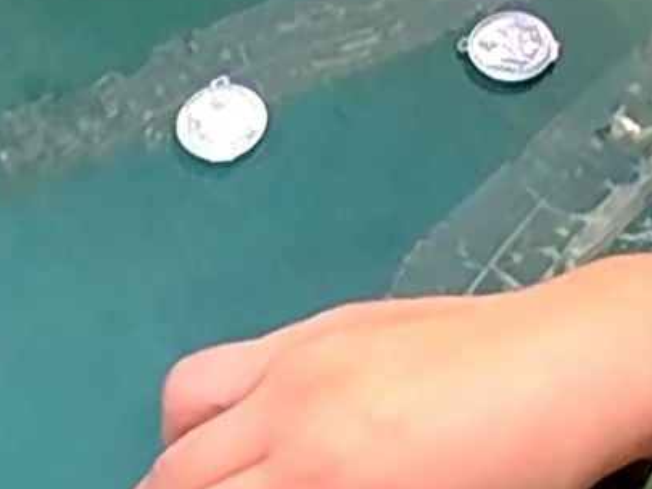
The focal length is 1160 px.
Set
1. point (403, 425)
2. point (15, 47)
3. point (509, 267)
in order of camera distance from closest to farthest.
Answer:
point (403, 425) < point (509, 267) < point (15, 47)

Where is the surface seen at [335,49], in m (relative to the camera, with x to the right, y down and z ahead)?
(0.003, -0.069, 0.408)

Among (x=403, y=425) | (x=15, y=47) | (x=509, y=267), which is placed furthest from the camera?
(x=15, y=47)

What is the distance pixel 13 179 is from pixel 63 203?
2.0 cm

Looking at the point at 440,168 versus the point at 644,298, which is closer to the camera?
the point at 644,298

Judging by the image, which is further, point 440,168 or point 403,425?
point 440,168

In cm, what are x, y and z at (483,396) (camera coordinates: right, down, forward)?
(3.7, 3.6, 27.4)

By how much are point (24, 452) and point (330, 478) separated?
121mm

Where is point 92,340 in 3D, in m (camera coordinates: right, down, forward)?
(-0.070, 0.028, 0.366)

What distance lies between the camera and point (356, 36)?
41.0cm

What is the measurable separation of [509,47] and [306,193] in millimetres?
88

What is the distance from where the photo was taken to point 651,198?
1.213 ft

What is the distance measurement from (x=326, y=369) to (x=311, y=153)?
0.121 metres

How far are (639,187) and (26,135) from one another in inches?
8.10

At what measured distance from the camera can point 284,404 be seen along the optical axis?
286mm

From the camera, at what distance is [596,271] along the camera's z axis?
0.303m

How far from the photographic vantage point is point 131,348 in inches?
14.27

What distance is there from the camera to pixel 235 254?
0.374 meters

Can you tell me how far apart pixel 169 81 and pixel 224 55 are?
0.068 feet

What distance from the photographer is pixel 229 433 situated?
0.959 feet

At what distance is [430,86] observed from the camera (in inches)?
15.66

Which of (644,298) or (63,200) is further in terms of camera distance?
(63,200)

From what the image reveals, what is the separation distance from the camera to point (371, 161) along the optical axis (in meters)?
0.388
